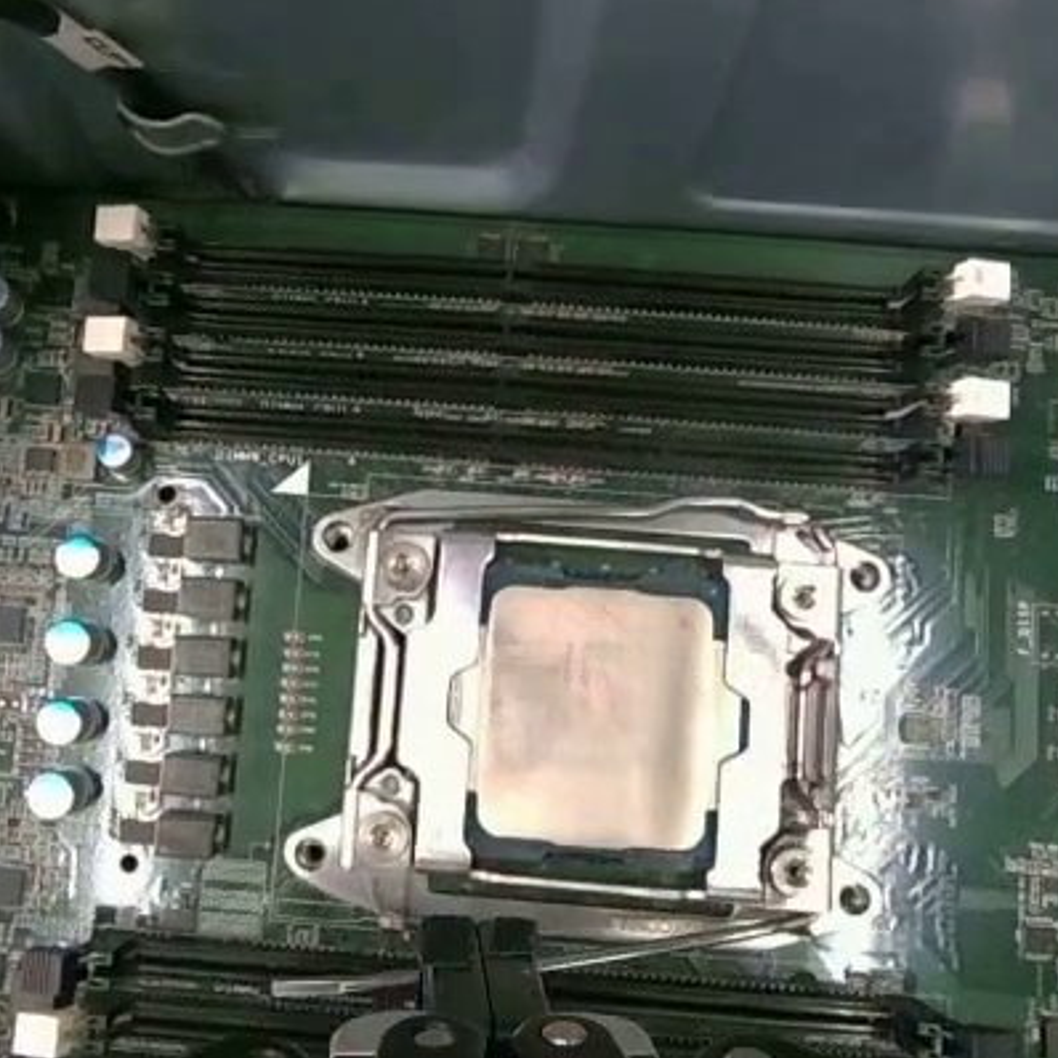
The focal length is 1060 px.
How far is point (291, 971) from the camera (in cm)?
18.0
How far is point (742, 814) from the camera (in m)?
0.176
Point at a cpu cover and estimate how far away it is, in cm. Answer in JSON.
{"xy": [413, 705], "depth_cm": 18.1}
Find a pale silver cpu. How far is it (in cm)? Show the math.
Position in the image: (594, 721)
Opposite edges: (354, 709), (845, 725)
Size in the image = sqrt((845 - 354)^2 + (725 - 709)^2) = 491 px
Actual size ≈ 8.4 cm
Depth = focal length * actual size / size in the image = 1060 * 8.4 / 491 = 18.1 cm
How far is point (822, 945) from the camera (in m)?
0.179
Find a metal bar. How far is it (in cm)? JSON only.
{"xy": [665, 511], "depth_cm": 18.7}
